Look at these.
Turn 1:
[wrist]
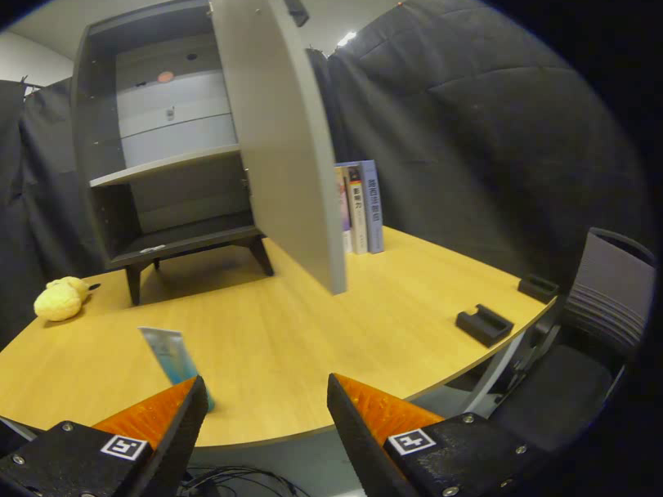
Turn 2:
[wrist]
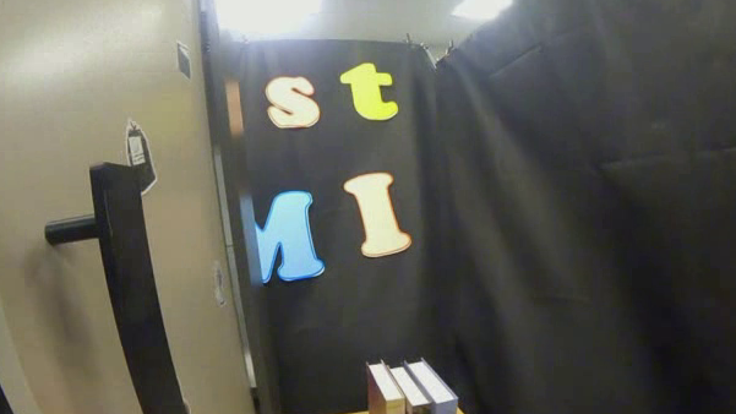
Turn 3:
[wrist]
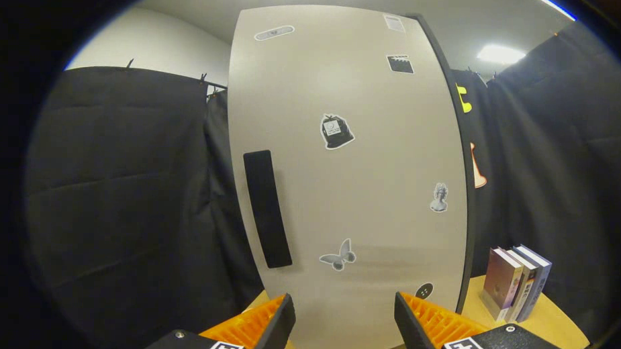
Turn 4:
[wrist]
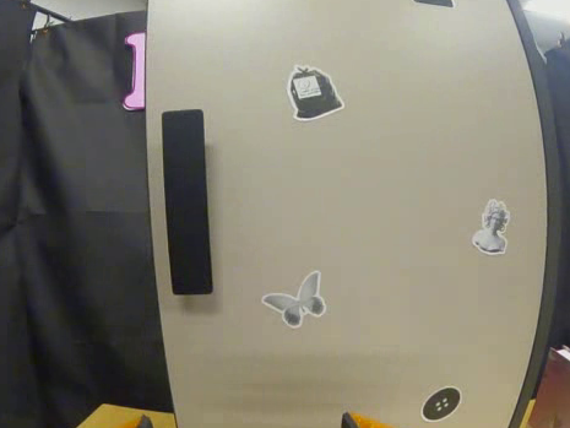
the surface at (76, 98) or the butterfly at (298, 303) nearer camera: the butterfly at (298, 303)
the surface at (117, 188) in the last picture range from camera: 100.0 cm
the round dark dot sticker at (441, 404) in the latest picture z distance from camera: 27.2 cm
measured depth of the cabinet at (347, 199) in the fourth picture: 25.7 cm
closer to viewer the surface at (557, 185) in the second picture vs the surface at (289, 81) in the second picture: the surface at (557, 185) in the second picture
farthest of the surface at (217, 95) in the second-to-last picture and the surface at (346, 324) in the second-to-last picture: the surface at (217, 95) in the second-to-last picture
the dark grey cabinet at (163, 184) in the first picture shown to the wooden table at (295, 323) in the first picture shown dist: 60.8 cm
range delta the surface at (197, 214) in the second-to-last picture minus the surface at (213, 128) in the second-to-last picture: -21.6 cm
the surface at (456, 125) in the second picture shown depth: 125.6 cm
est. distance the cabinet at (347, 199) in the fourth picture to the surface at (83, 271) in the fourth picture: 87.6 cm
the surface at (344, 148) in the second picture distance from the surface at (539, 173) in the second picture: 56.2 cm
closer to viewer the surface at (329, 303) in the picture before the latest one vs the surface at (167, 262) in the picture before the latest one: the surface at (329, 303) in the picture before the latest one
